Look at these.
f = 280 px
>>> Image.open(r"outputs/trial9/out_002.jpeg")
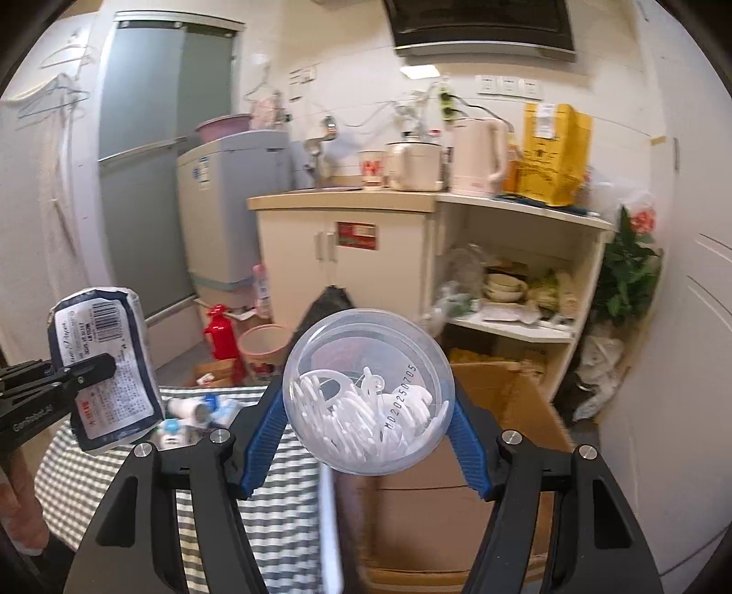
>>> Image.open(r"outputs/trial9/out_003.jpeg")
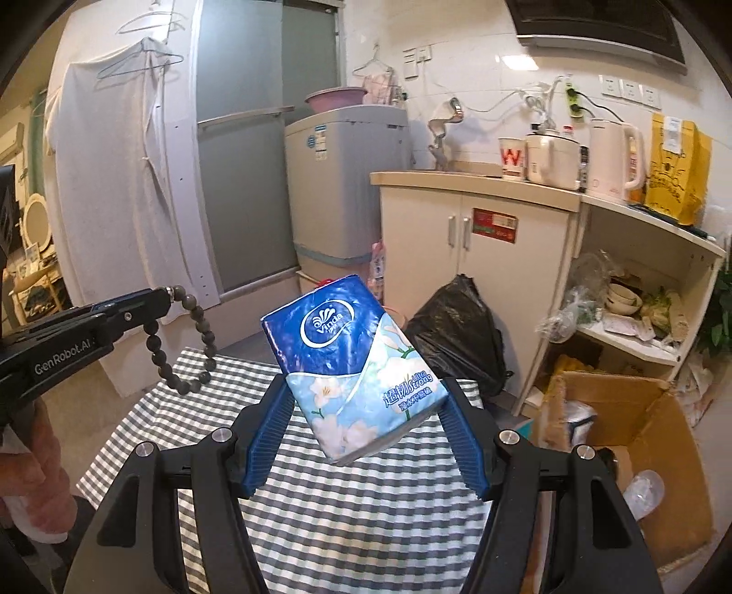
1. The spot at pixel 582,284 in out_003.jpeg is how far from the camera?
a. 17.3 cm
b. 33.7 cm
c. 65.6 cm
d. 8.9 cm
c
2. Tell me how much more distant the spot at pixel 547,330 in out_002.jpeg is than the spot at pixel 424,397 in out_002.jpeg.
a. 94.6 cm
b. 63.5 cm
b
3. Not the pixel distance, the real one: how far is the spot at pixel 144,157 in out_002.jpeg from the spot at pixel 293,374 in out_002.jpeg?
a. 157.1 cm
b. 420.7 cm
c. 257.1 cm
a
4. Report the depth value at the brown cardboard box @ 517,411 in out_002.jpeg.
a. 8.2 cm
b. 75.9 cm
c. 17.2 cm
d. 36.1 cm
d
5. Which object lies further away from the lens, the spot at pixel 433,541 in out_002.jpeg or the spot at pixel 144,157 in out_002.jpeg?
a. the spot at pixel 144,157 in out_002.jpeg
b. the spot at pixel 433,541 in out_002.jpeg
a
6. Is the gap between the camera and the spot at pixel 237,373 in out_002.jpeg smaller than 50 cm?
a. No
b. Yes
a
